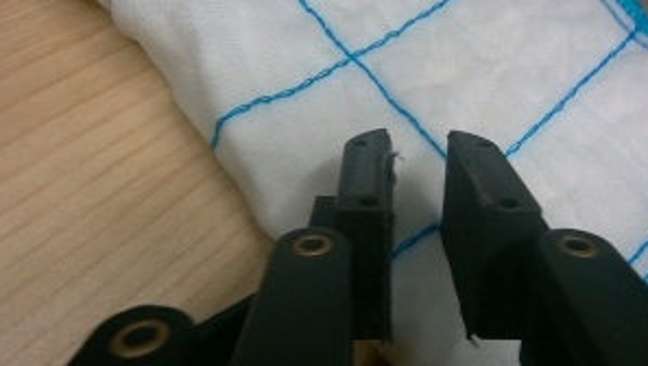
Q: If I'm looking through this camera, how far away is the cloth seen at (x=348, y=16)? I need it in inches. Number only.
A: 5.4
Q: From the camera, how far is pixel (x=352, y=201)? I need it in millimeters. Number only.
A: 75
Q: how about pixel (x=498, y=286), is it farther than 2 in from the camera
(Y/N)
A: Y
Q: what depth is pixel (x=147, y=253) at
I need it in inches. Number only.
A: 4.1
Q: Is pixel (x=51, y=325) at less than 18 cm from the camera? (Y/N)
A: Y
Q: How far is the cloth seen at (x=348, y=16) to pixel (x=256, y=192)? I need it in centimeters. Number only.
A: 6.7
